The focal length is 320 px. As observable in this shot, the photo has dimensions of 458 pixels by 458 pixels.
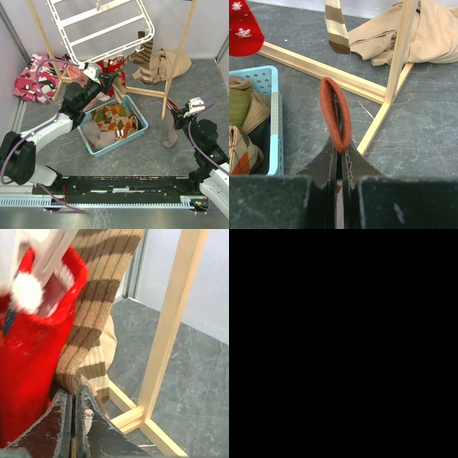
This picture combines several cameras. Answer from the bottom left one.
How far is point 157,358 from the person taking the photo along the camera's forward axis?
1.422 feet

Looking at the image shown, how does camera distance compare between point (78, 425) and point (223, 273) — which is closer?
point (78, 425)

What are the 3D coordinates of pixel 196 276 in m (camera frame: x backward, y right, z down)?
(-0.781, 0.188, -0.156)

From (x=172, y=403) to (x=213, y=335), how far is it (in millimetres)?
295

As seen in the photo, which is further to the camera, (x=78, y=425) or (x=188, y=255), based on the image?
(x=188, y=255)

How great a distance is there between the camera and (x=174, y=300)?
38.4 cm

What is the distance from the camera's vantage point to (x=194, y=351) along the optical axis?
0.716 metres

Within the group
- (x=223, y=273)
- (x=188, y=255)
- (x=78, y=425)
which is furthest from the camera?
(x=223, y=273)

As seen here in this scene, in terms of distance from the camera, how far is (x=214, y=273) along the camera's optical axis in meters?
0.751

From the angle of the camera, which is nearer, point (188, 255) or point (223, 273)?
point (188, 255)

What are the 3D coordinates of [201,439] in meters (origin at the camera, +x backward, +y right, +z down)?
(-0.521, 0.136, 0.152)

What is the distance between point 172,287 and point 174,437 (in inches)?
10.03

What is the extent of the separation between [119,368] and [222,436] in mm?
217

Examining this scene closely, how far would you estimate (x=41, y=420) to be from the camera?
3.87 inches

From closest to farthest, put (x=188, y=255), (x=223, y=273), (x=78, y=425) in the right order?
(x=78, y=425), (x=188, y=255), (x=223, y=273)

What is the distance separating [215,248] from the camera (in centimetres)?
72.9

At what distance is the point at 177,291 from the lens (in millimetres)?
377

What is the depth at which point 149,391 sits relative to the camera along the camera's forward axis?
46.9 centimetres

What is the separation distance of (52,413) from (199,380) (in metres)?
0.567

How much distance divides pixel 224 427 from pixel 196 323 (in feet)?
1.081

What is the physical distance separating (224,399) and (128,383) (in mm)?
178

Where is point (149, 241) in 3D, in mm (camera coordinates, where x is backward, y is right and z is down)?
(-826, 85, -257)

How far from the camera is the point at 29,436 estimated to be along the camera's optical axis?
8.6cm
